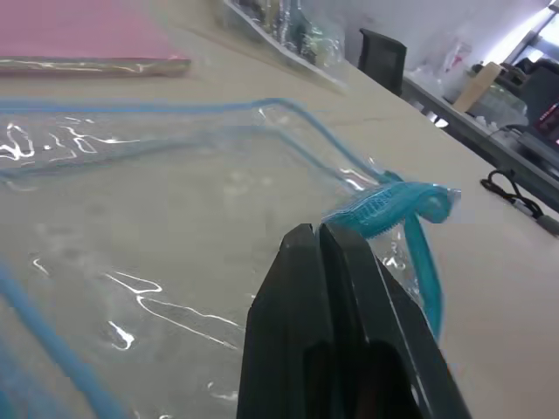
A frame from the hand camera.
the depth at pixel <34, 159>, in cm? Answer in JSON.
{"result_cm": 15.5}
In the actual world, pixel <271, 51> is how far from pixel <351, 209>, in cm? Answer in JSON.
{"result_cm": 43.3}
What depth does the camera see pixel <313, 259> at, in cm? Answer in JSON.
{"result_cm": 7.2}
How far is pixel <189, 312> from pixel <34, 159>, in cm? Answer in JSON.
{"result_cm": 10.0}
